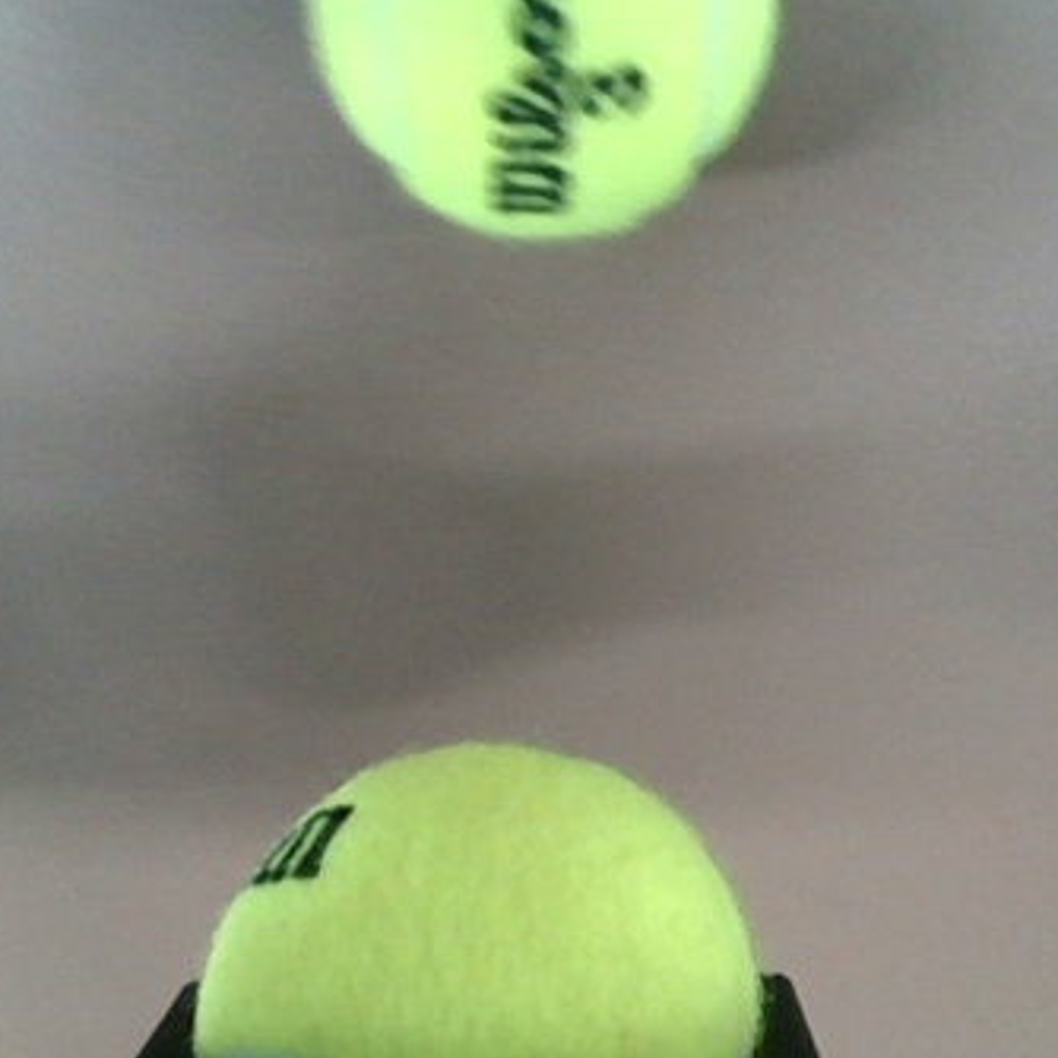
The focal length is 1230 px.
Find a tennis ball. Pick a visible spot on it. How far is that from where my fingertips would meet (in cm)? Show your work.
Where the fingertips would meet: at (487, 1027), depth ≈ 16.4 cm
Tennis ball: at (479, 1002), depth ≈ 11.9 cm
Ahead = object depth - fingertip depth = 11.9 - 16.4 = -4.5 cm
Right of the fingertips ≈ 0.2 cm
Down from the fingertips ≈ -1.9 cm
Distance = √(ahead² + right² + down²) = √((-4.5)² + 0.2² + (-1.9)²) = 4.9 cm
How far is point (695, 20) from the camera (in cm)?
16.8
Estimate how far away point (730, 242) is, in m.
0.231
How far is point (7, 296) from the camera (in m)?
0.260
